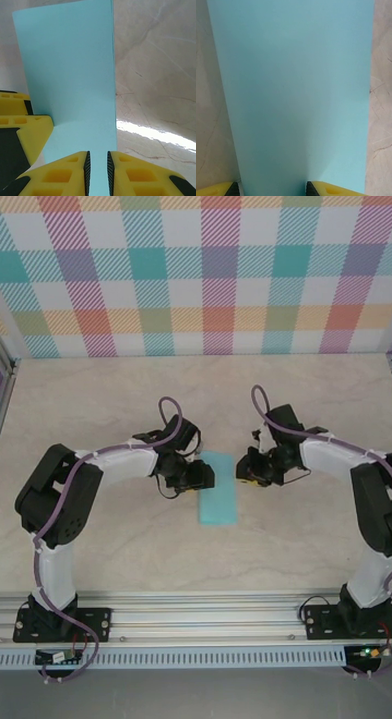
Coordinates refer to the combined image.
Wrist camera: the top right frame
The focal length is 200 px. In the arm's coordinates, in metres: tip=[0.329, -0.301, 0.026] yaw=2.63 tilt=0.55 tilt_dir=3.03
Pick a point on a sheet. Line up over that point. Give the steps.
Sheet: pixel (293, 82)
Going straight down, the gripper lands at: (266, 186)
Error right in the image: about 0.013 m
Error up in the image: about 0.048 m
Image right, in the arm's axes = (cos(yaw), sin(yaw)) = (cos(2.63), sin(2.63)) = (-0.872, 0.490)
Image up, in the arm's axes = (-sin(yaw), cos(yaw)) = (-0.490, -0.872)
Move = error right * image right + error up * image up = 0.013 * (-0.872, 0.490) + 0.048 * (-0.490, -0.872) = (-0.035, -0.035) m
Goal = tip + move = (0.329, -0.301) + (-0.035, -0.035) = (0.294, -0.336) m
Distance to move = sqrt((-0.035)^2 + (-0.035)^2) = 0.049 m
Lined up before moving (within 0.02 m)? 0.049 >= 0.02, so no
